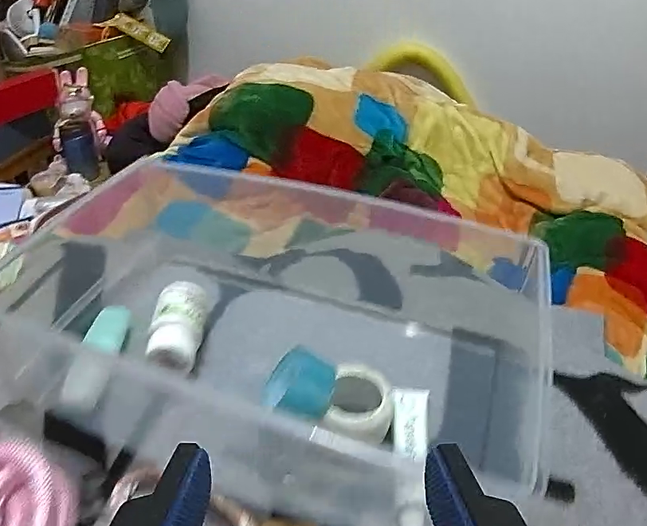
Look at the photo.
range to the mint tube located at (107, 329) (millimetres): 259
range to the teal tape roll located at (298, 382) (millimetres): 206
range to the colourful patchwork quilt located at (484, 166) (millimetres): 783
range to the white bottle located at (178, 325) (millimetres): 244
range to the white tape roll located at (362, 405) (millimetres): 221
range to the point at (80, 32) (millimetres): 1455
